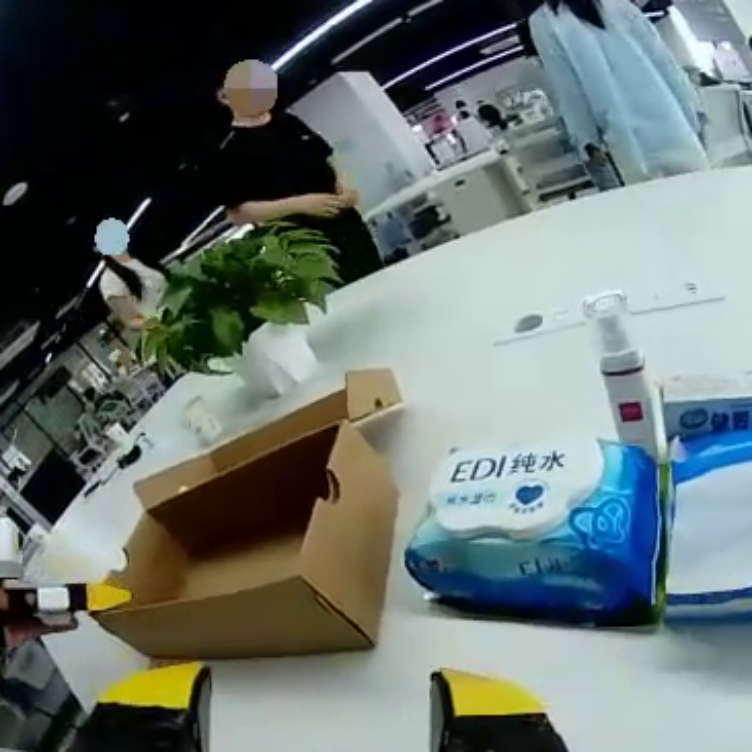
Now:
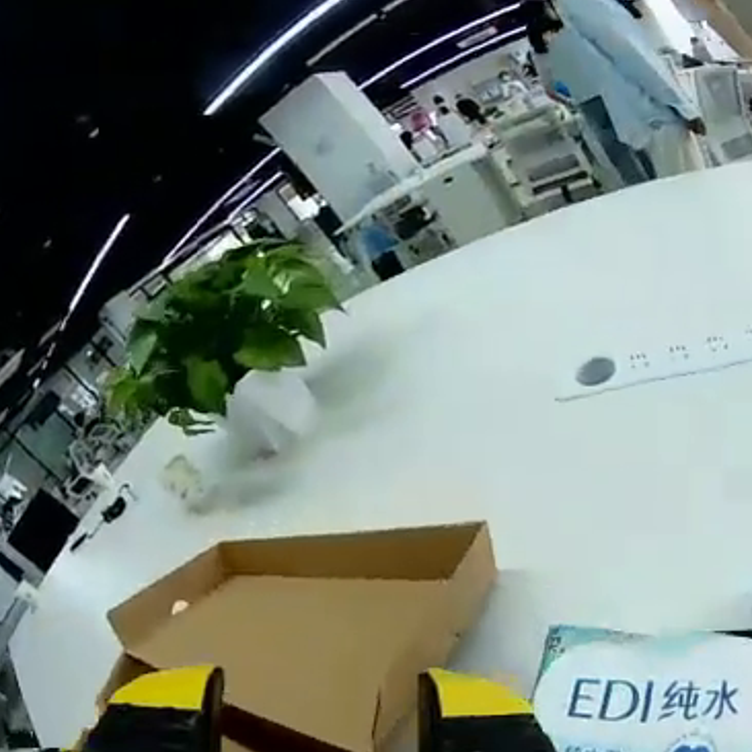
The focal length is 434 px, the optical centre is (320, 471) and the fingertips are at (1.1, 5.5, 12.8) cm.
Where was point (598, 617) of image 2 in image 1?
[485, 444]
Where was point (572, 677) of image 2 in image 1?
[455, 462]
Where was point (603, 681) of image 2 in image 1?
[474, 461]
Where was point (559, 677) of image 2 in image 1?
[448, 464]
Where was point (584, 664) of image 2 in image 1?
[464, 456]
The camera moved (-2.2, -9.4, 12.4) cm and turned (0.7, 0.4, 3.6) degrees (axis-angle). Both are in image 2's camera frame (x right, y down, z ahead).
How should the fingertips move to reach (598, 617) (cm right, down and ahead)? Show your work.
In image 1: (485, 444)
Lens distortion: too large to triangulate
Depth ≈ 20.7 cm
Right of the camera ≈ 16.4 cm
Down from the camera ≈ 8.6 cm
Offset = (right, down, depth) - fingertips = (16.4, 8.6, 20.7) - (1.1, 5.5, 12.8) = (15.3, 3.1, 7.9) cm
If I closed now, would that point be between the fingertips? no
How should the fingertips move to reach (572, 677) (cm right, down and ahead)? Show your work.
In image 1: (455, 462)
Lens distortion: too large to triangulate
Depth ≈ 14.6 cm
Right of the camera ≈ 10.6 cm
Down from the camera ≈ 8.7 cm
Offset = (right, down, depth) - fingertips = (10.6, 8.7, 14.6) - (1.1, 5.5, 12.8) = (9.5, 3.2, 1.8) cm
If I closed now, would that point be between the fingertips? no
